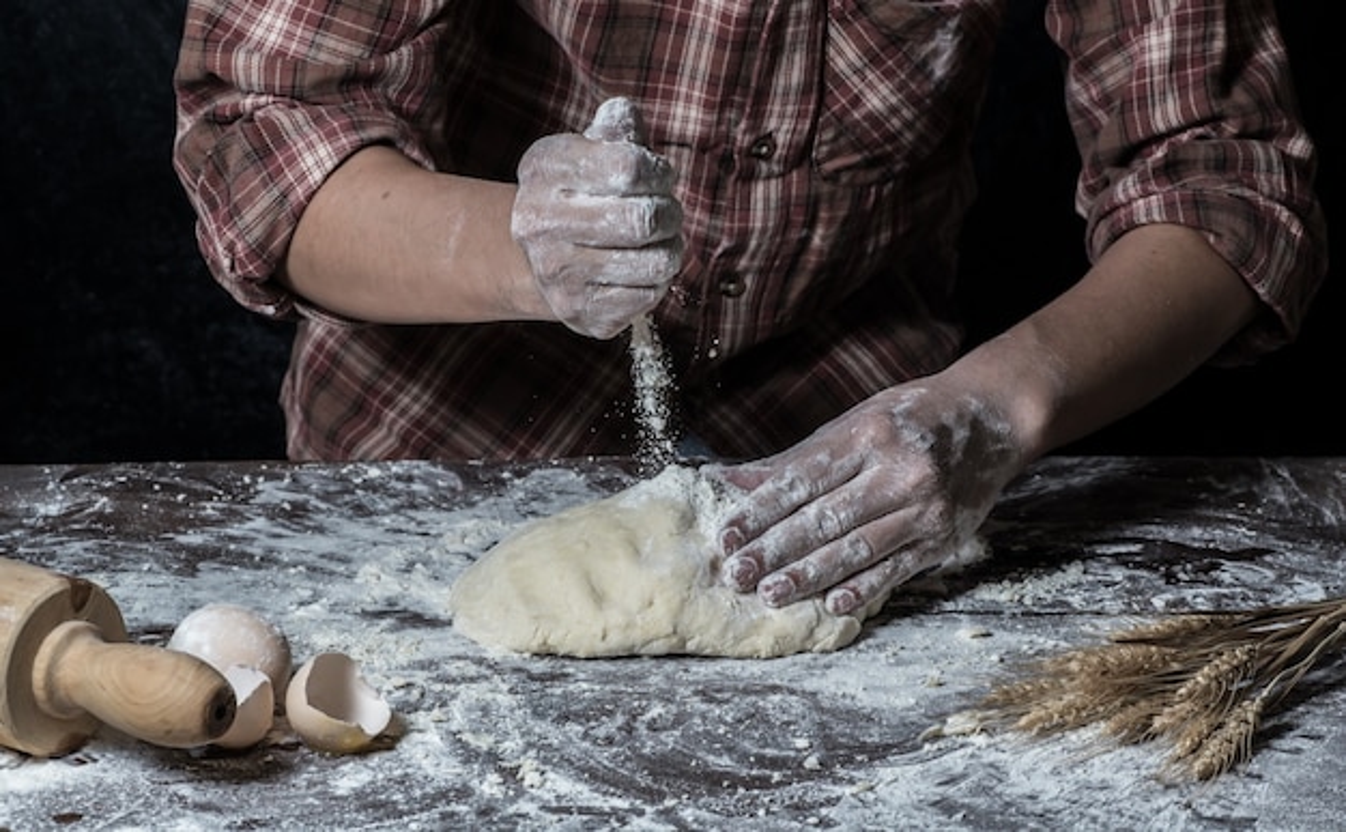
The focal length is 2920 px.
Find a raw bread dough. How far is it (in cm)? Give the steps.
Location: (631, 583)
Edges: (463, 575), (880, 605)
Size in pixels = √((880 − 463)² + (605 − 575)²) = 418 px
True size ≈ 20.1 cm
Distance from the camera = focal length × true size / size in pixels = 2920 × 20.1 / 418 = 140.4 cm
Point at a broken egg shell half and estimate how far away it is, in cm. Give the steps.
Location: (235, 641)
Edges: (179, 624), (289, 663)
Size in pixels = √((289 − 179)² + (663 − 624)²) = 117 px
True size ≈ 5.2 cm
Distance from the camera = focal length × true size / size in pixels = 2920 × 5.2 / 117 = 129.8 cm
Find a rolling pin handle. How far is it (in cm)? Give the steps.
Location: (132, 686)
Edges: (35, 658), (233, 716)
Size in pixels = √((233 − 35)² + (716 − 658)²) = 206 px
True size ≈ 8.6 cm
Distance from the camera = focal length × true size / size in pixels = 2920 × 8.6 / 206 = 121.9 cm
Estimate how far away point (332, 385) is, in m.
1.76
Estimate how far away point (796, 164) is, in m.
1.65
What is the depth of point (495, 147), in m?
1.68
